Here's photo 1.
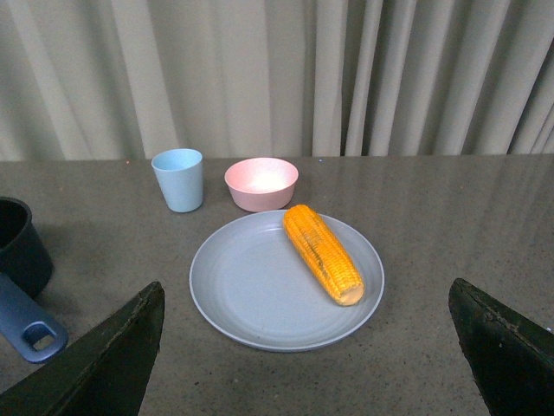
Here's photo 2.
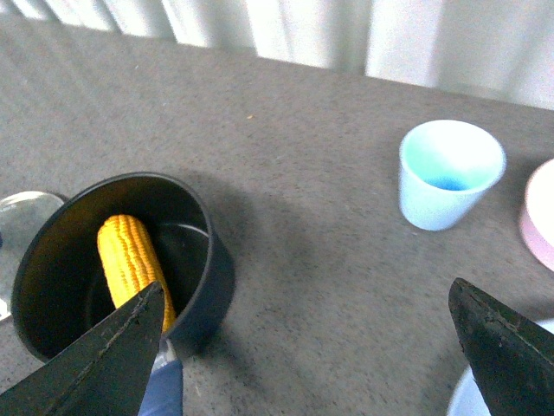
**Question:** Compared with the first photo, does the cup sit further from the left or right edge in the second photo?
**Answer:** Left

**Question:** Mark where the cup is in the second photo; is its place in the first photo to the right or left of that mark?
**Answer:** Left

